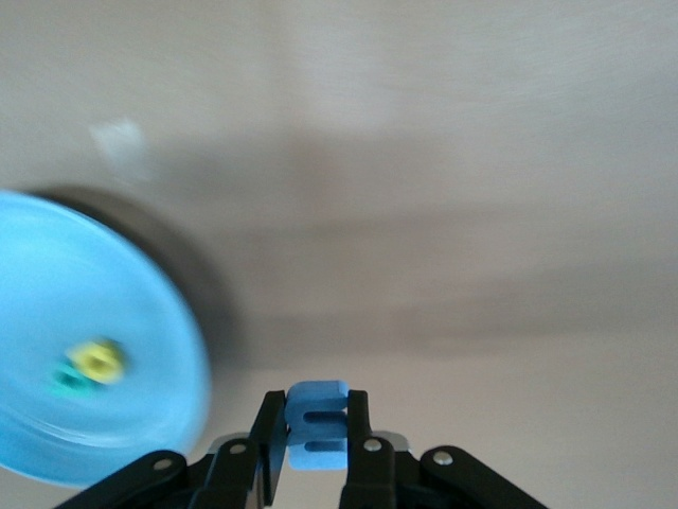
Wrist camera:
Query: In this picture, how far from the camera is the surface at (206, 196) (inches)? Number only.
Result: 8.7
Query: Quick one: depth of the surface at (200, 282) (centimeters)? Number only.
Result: 23.9
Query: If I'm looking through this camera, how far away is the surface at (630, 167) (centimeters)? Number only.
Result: 19.3
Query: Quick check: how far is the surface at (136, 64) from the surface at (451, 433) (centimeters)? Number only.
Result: 27.3
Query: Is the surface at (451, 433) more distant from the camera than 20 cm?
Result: Yep
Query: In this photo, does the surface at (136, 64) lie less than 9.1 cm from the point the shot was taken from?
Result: Nope
